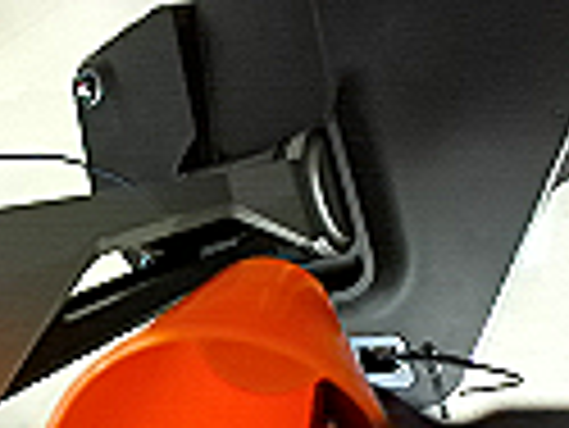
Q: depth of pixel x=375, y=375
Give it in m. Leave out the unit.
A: 0.414
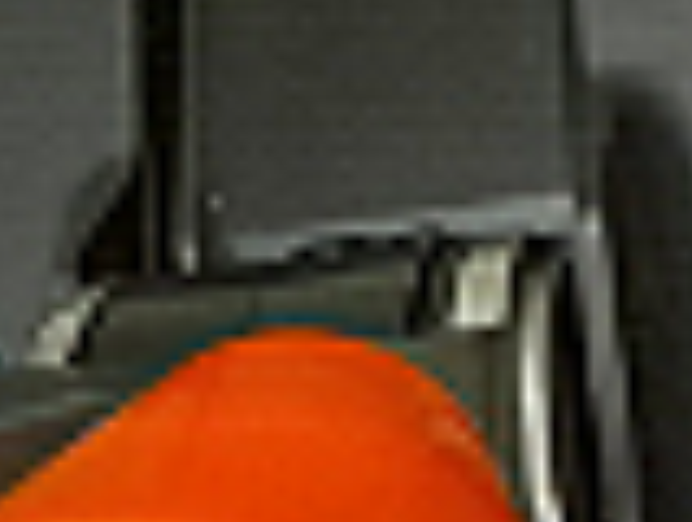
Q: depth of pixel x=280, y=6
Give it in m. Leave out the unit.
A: 0.519
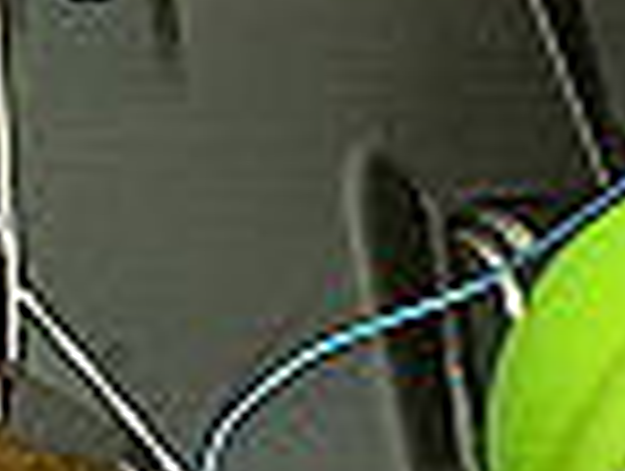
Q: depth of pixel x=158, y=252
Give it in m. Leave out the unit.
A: 0.429
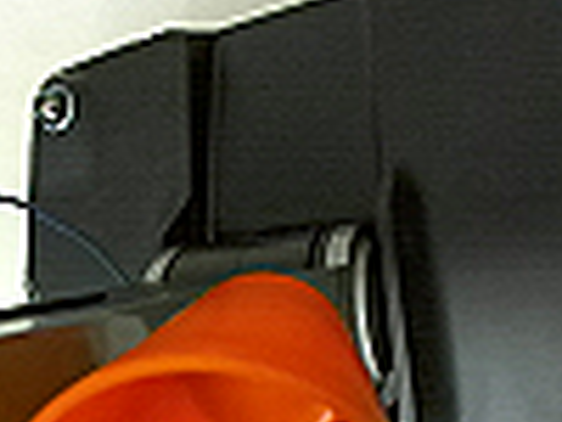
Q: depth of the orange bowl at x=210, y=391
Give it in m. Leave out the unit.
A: 0.174
